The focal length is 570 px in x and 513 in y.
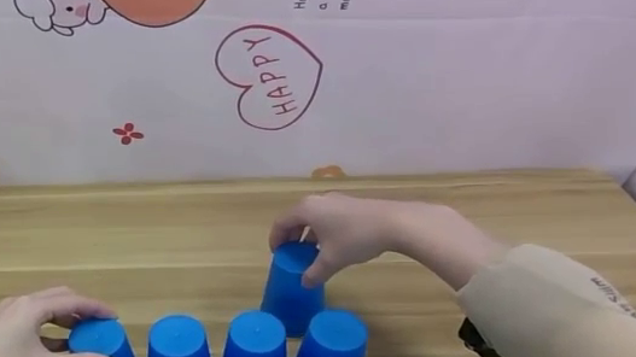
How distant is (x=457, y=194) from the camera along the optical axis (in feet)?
2.437

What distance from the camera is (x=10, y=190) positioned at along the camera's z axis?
2.140ft

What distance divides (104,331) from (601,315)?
1.030 feet

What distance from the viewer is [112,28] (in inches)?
21.91

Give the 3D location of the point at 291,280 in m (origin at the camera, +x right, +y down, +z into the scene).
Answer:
(-0.022, 0.098, 0.494)

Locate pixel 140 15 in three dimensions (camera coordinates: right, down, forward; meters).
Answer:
(-0.172, -0.177, 0.555)

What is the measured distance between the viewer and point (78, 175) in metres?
0.673

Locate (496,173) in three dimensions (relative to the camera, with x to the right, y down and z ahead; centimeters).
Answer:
(21.6, -0.4, 78.8)

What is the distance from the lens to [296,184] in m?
0.734

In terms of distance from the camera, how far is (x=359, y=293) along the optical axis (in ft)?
1.795

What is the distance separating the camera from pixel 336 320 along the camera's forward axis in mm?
440

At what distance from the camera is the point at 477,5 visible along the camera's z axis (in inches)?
24.28

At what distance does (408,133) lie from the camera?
724mm
